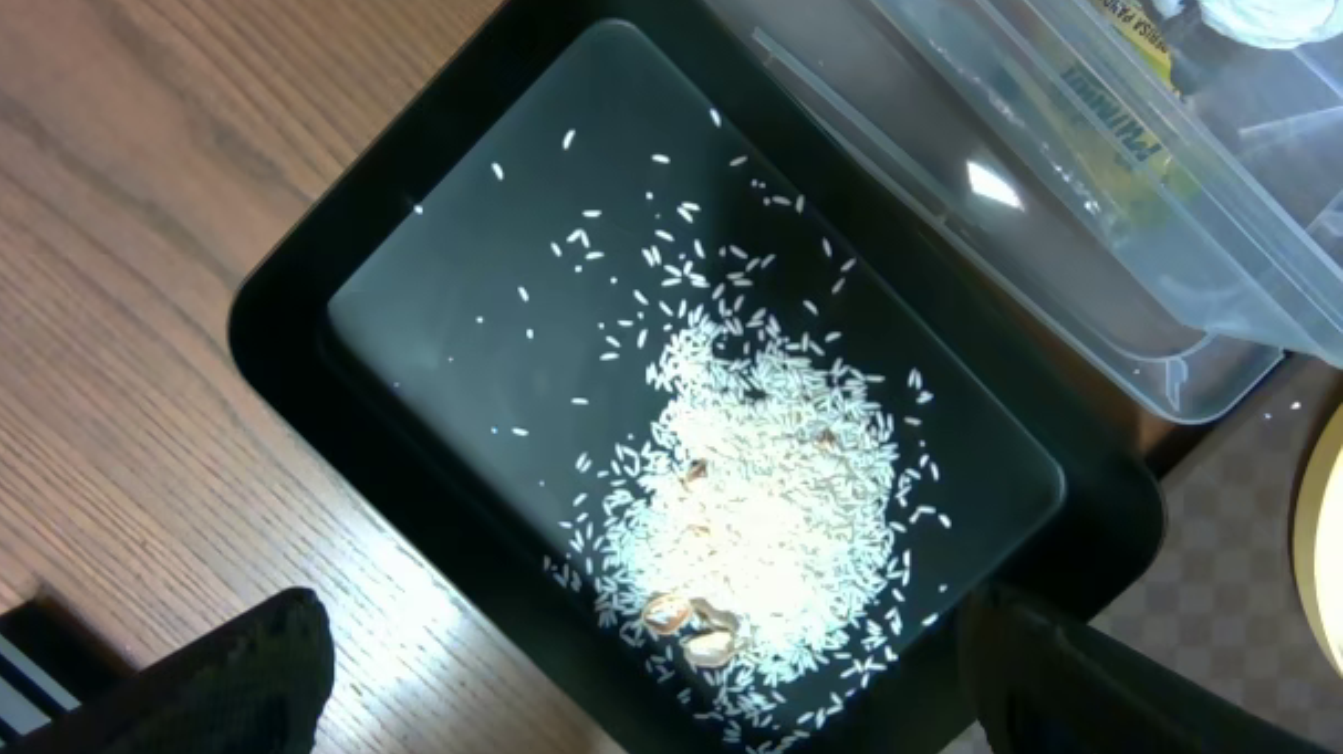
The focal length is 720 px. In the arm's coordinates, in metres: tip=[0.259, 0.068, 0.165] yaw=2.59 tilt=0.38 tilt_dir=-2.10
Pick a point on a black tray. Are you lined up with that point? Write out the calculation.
Black tray: pixel (348, 328)
Spot straight below the gripper: (641, 426)
Error right in the image ≈ -0.112 m
Error up in the image ≈ 0.035 m
Image right, in the arm's axes = (cos(yaw), sin(yaw)) = (cos(2.59), sin(2.59)) = (-0.852, 0.524)
Image up, in the arm's axes = (-sin(yaw), cos(yaw)) = (-0.524, -0.852)
Move = error right × image right + error up × image up = -0.112 × (-0.852, 0.524) + 0.035 × (-0.524, -0.852) = (0.077, -0.089) m
Target = tip + move = (0.259, 0.068) + (0.077, -0.089) = (0.336, -0.021) m
Length of the move = √(0.077² + (-0.089)²) = 0.118 m
Lined up (within 0.02 m)? 0.118 ≥ 0.02, so no
